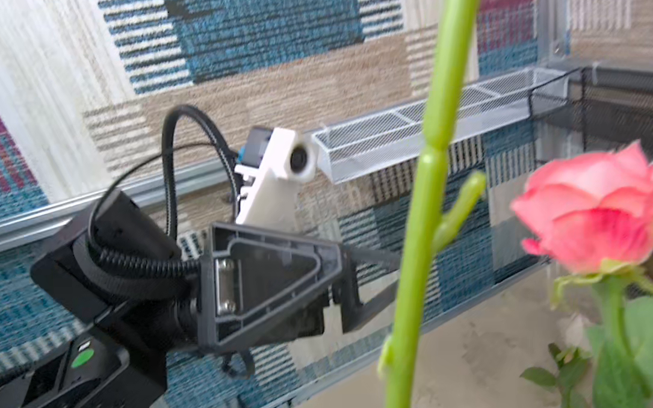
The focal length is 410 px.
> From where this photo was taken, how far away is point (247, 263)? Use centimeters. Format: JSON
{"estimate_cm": 23.5}
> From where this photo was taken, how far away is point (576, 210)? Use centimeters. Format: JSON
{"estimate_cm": 16.1}
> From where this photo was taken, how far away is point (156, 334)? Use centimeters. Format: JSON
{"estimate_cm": 31.7}
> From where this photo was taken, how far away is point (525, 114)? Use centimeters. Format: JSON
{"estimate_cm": 65.4}
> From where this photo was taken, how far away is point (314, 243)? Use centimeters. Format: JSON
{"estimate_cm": 21.9}
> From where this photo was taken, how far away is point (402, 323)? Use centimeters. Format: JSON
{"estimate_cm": 7.0}
